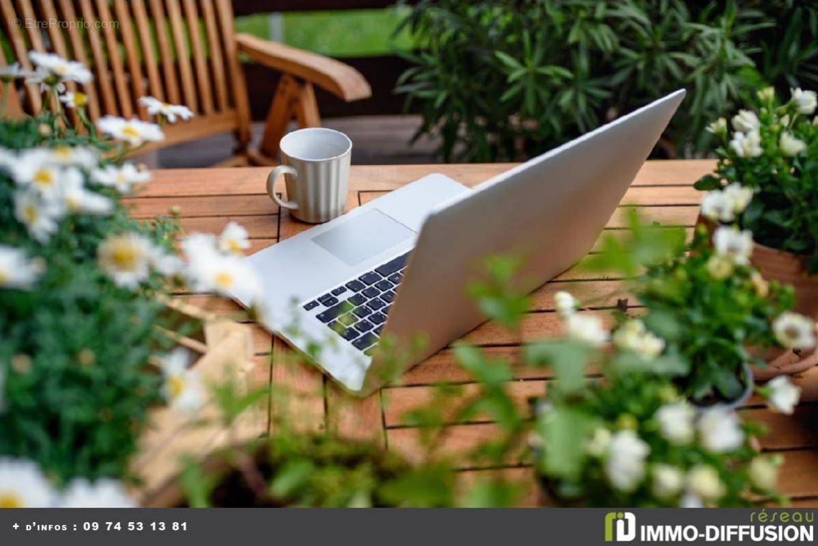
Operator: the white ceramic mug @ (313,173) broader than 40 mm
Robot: yes
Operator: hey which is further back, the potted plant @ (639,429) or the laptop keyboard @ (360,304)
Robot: laptop keyboard
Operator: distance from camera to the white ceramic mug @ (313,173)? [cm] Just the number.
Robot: 114.2
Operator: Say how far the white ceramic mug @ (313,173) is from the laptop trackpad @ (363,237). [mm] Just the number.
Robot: 84
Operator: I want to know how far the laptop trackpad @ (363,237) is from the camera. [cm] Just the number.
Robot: 116.0
